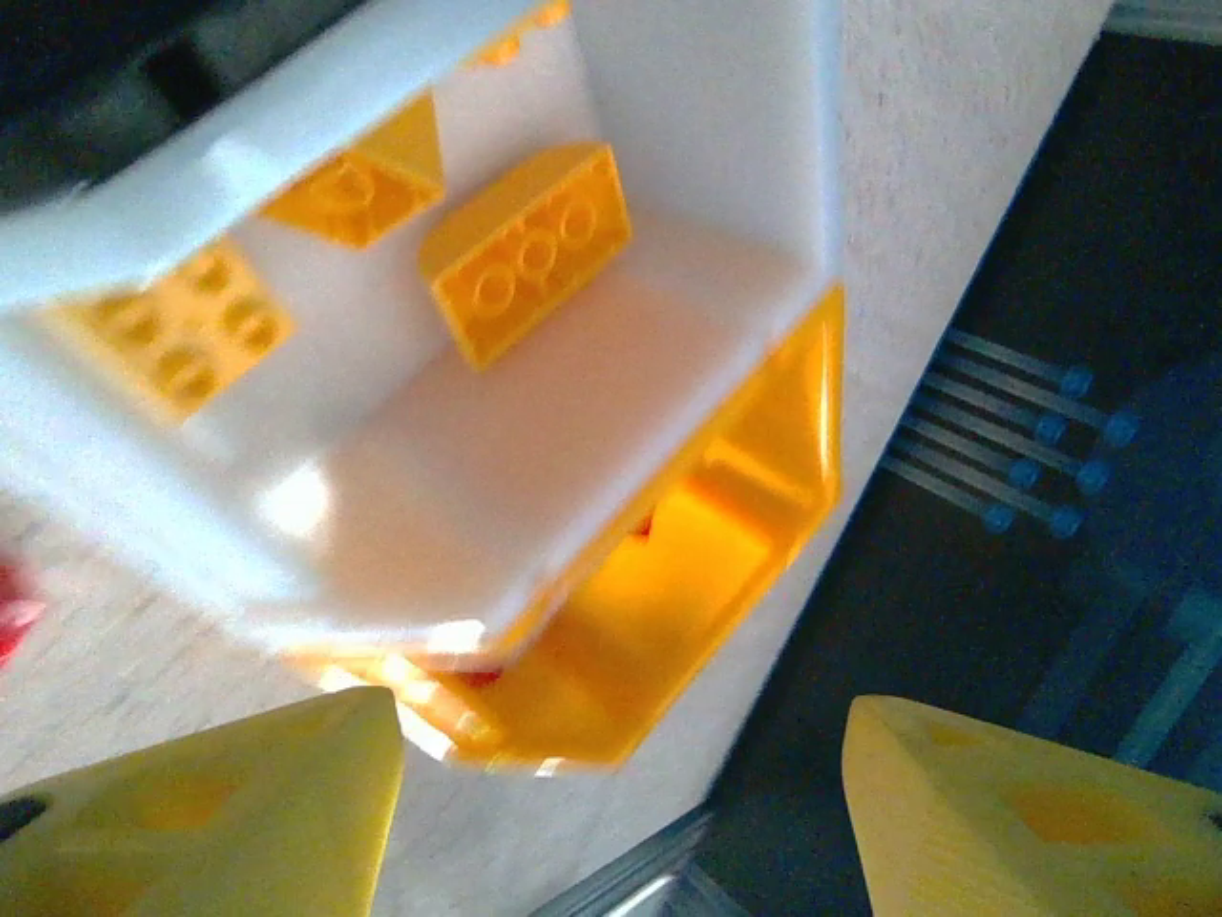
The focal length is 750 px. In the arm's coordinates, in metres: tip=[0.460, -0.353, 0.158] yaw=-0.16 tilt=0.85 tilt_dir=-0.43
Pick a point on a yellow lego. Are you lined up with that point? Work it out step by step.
Yellow lego: pixel (506, 256)
Going straight down, the gripper lands at: (221, 391)
Error right in the picture ~ 0.077 m
Error up in the picture ~ 0.005 m
Picture right, in the arm's axes = (cos(yaw), sin(yaw)) = (cos(-0.16), sin(-0.16)) = (0.987, -0.159)
Picture up, in the arm's axes = (-sin(yaw), cos(yaw)) = (0.159, 0.987)
Move = error right * picture right + error up * picture up = 0.077 * (0.987, -0.159) + 0.005 * (0.159, 0.987) = (0.077, -0.007) m
New position = tip + move = (0.460, -0.353) + (0.077, -0.007) = (0.537, -0.360) m
Length of the move = sqrt(0.077**2 + (-0.007)**2) = 0.077 m
Lined up (within 0.02 m)? 0.077 >= 0.02, so no
